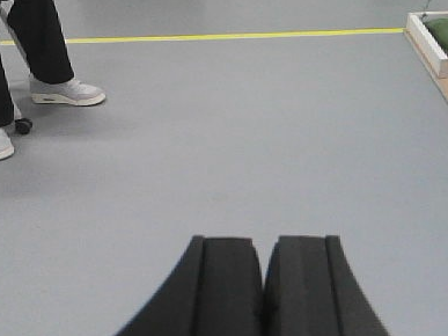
The distance between the lens and the spot at [157, 134] is 1.96 meters.
Between the spot at [6, 312] and the spot at [259, 33], the one that lies farther from the camera is the spot at [259, 33].
Along the viewing axis, the spot at [246, 20] lies beyond the spot at [258, 191] by 1.20 meters.
Seen from the camera, the spot at [410, 77] lies at a depth of 2.18 meters.
The spot at [375, 203] lies at roughly 1.56 meters from the camera.
